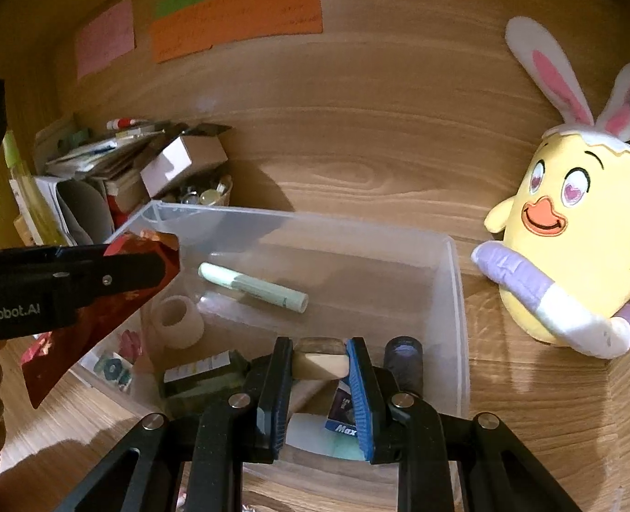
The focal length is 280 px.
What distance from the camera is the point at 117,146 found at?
218 millimetres

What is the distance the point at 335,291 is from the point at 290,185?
144 millimetres

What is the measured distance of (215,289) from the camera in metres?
0.248

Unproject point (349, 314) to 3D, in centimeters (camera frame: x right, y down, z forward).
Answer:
(2.8, 4.7, 22.2)

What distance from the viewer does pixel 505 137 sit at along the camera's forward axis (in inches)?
8.42

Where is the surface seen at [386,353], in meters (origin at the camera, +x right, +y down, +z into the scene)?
(0.046, 0.061, 0.169)

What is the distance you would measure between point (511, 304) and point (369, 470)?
0.156 metres

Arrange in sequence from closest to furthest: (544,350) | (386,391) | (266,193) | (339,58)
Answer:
(386,391), (544,350), (339,58), (266,193)

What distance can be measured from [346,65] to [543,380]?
1.059 ft

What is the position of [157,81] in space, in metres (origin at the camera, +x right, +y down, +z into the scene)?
(-0.193, -0.221, 0.265)

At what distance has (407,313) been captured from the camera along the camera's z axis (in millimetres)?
220

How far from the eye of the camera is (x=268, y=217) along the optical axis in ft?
0.673

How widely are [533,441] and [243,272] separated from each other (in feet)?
0.911

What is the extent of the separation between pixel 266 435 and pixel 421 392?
0.109 meters

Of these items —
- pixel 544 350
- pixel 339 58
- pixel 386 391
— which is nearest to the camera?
pixel 386 391

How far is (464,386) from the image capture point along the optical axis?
3.84 inches

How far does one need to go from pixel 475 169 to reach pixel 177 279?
12.61 inches

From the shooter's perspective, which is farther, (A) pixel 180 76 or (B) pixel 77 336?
(A) pixel 180 76

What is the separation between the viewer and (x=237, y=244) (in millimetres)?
233

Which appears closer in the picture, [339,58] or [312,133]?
[339,58]

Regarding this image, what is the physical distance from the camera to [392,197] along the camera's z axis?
0.964 feet

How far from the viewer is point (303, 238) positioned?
0.686 feet
